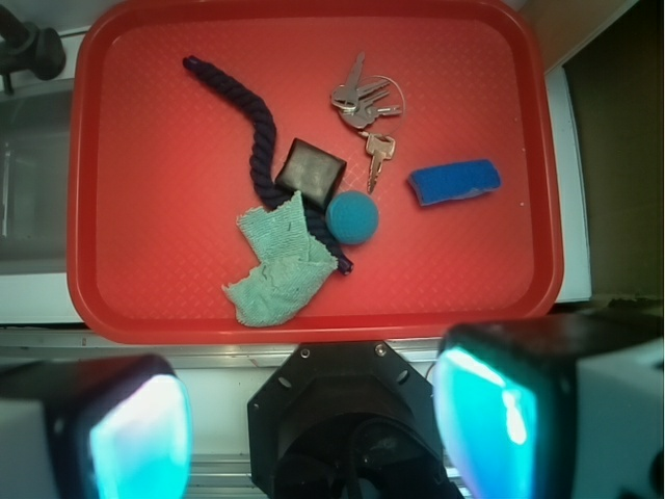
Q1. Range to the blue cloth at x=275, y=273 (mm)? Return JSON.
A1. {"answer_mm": 261}

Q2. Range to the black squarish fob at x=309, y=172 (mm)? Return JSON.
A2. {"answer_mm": 267}

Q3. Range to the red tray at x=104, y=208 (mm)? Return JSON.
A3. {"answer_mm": 284}

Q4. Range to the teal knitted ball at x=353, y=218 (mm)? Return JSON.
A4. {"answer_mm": 258}

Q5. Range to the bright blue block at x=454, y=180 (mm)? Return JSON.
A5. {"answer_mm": 276}

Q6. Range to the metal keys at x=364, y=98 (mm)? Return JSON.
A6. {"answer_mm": 294}

